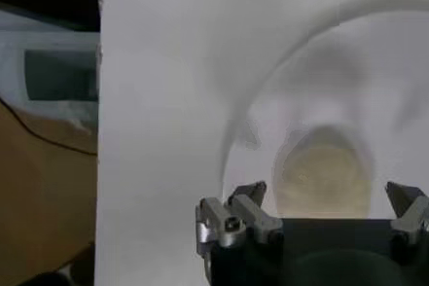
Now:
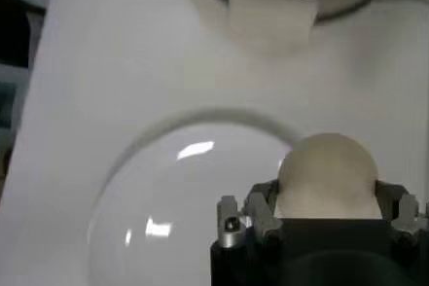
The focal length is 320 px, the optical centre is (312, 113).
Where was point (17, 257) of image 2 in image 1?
[135, 247]
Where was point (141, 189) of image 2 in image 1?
[282, 143]
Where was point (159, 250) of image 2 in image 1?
hidden
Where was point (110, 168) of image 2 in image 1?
[232, 117]
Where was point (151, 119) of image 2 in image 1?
[278, 37]
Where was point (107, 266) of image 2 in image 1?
hidden
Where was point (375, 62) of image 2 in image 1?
out of view
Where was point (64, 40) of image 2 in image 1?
out of view
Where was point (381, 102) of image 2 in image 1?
out of view
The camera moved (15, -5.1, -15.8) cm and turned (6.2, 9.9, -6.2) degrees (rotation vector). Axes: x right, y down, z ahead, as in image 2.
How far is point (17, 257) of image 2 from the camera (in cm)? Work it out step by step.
Match in image 1: (135, 247)
Lens distortion: small
With the camera's turn undone = (135, 247) rotated by (-6.2, -9.9, 6.2) degrees = (22, 284)
Parallax in y = 284 − 257 = 27 px
Pixels from centre = 284 − 113 = 171 px
Depth = (focal length × move down − pixels from centre × move ahead) ÷ parallax = (320 × (-5.1) − 171 × (-15.8)) ÷ 27 = (-1632 − (-2701.8)) ÷ 27 = 1069.8 ÷ 27 = 39.6 cm
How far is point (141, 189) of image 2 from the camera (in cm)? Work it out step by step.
Match in image 1: (282, 143)
Lens distortion: small
With the camera's turn undone = (282, 143) rotated by (-6.2, -9.9, 6.2) degrees = (219, 173)
Parallax in x = 219 − 141 = 78 px
Pixels from centre = 219 − 312 = -93 px
Depth = (focal length × move right − pixels from centre × move ahead) ÷ parallax = (320 × 15 − (-93) × (-15.8)) ÷ 78 = (4800 − 1469.4) ÷ 78 = 3330.6 ÷ 78 = 42.7 cm
